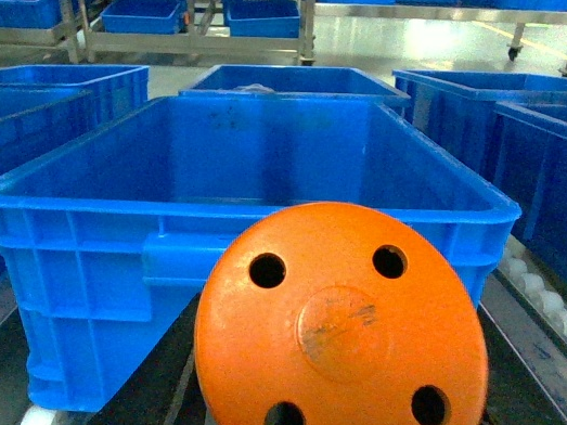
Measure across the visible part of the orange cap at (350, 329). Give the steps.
Real size ≈ 4.3 cm
Edges: (195, 329), (480, 329)
Size in pixels = 480 - 195 = 285 px
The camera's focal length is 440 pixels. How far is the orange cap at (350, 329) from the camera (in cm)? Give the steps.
Distance from the camera = focal length × real size / size in pixels = 440 × 4.3 / 285 = 6.6 cm
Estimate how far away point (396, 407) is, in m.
0.061
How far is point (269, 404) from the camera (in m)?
0.063
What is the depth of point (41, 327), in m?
0.283
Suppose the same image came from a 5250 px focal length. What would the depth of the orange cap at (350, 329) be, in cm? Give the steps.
Distance from the camera = focal length × real size / size in pixels = 5250 × 4.3 / 285 = 79.2 cm
